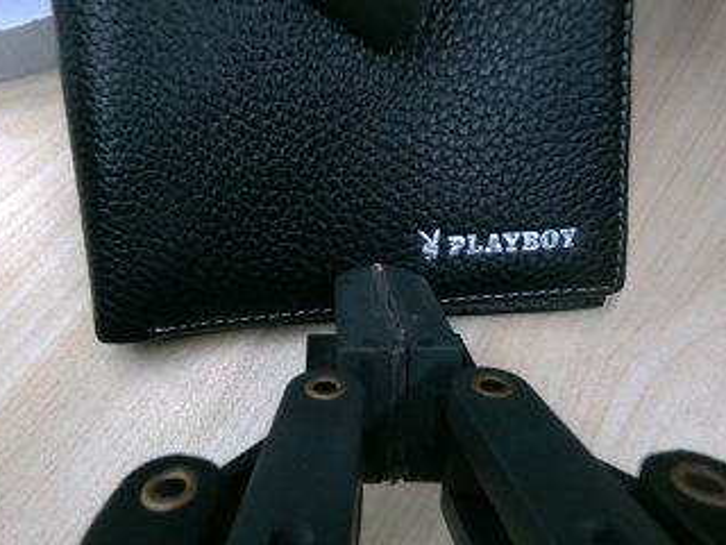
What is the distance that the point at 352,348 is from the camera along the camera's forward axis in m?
0.072

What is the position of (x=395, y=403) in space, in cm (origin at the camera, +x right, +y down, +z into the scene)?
(0.5, 1.9, 7.3)

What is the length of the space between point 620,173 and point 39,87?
0.158 m

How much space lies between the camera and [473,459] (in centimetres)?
6.2

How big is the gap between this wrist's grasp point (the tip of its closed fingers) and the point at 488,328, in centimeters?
2.6

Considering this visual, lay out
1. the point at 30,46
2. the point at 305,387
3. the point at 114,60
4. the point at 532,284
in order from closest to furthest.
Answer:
the point at 305,387 → the point at 114,60 → the point at 532,284 → the point at 30,46

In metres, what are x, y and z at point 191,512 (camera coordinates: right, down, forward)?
(-0.018, 0.025, 0.051)

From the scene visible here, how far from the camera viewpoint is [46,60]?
140 mm

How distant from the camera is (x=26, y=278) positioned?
0.390ft

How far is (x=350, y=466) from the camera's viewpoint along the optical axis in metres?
0.054

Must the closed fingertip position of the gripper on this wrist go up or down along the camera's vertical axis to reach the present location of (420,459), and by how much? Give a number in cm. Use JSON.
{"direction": "down", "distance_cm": 2.1}

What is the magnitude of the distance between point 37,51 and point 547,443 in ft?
0.534

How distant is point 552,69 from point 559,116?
16mm

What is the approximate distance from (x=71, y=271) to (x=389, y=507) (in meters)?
0.094

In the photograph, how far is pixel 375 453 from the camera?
7.6 cm

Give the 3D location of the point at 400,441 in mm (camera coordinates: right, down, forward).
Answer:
(6, 26, 75)

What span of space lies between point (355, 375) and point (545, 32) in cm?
6.8

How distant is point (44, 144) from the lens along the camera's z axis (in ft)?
0.440

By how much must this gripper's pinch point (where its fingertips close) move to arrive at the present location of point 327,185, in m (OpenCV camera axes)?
(-0.011, -0.026, -0.010)

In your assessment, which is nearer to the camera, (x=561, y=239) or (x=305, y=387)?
(x=305, y=387)

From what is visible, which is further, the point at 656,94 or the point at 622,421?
the point at 656,94

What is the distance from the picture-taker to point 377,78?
0.327 ft

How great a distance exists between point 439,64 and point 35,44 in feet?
0.381

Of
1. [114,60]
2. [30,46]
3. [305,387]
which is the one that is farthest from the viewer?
[30,46]

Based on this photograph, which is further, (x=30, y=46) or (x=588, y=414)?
(x=30, y=46)

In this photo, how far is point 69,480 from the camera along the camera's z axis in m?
0.101

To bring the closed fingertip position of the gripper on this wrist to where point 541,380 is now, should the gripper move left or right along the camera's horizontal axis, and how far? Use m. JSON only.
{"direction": "right", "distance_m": 0.036}
